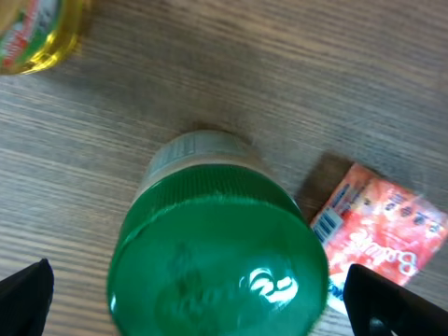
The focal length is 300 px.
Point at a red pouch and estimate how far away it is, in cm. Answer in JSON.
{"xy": [381, 229], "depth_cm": 14.8}
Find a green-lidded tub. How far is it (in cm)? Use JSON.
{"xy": [218, 267], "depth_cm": 7.8}
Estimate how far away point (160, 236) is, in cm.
7.6
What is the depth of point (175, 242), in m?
0.08
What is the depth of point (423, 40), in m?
0.14
